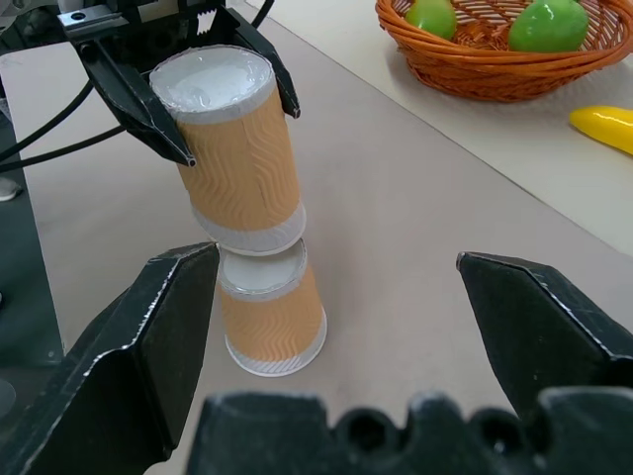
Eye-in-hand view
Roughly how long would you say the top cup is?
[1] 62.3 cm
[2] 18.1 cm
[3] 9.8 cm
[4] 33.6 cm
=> [3] 9.8 cm
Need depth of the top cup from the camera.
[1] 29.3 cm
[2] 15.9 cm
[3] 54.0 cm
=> [2] 15.9 cm
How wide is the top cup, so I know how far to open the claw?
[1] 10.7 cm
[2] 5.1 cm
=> [2] 5.1 cm
